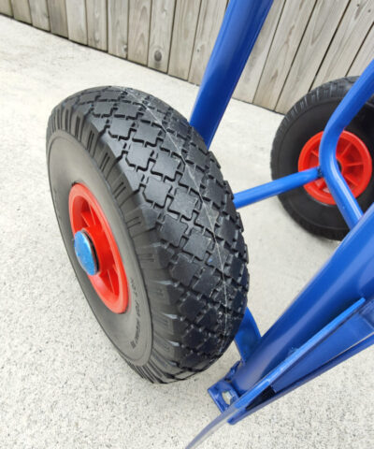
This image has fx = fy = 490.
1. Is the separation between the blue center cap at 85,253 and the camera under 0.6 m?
Yes.
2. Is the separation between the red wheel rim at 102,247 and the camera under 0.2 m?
No.
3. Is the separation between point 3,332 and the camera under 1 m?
Yes.
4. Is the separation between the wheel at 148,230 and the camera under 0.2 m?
No.
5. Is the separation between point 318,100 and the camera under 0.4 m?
No.
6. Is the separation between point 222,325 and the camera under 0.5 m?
Yes.
